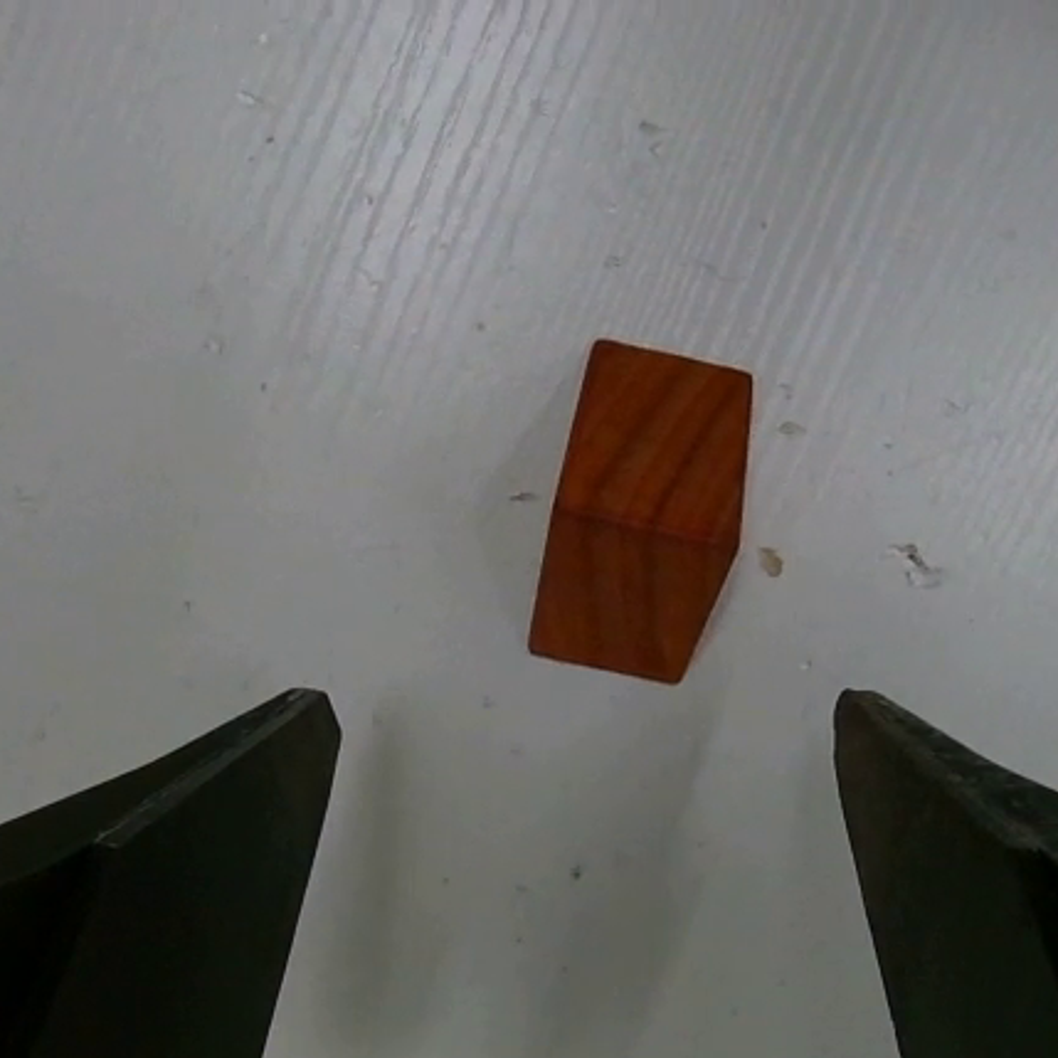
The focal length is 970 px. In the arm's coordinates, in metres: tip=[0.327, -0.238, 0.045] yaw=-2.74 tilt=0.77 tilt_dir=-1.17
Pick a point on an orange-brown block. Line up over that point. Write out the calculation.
Orange-brown block: pixel (644, 524)
Going straight down, the gripper lands at: (584, 674)
Offset right in the picture ~ 0.010 m
Offset up in the picture ~ 0.029 m
Picture right, in the arm's axes = (cos(yaw), sin(yaw)) = (cos(-2.74), sin(-2.74)) = (-0.920, -0.391)
Picture up, in the arm's axes = (-sin(yaw), cos(yaw)) = (0.391, -0.920)
Move = offset right * picture right + offset up * picture up = 0.010 * (-0.920, -0.391) + 0.029 * (0.391, -0.920) = (0.002, -0.031) m
Target = tip + move = (0.327, -0.238) + (0.002, -0.031) = (0.329, -0.269) m
Distance to move = sqrt(0.002**2 + (-0.031)**2) = 0.031 m
Lined up before the move (within 0.02 m)? 0.031 >= 0.02, so no
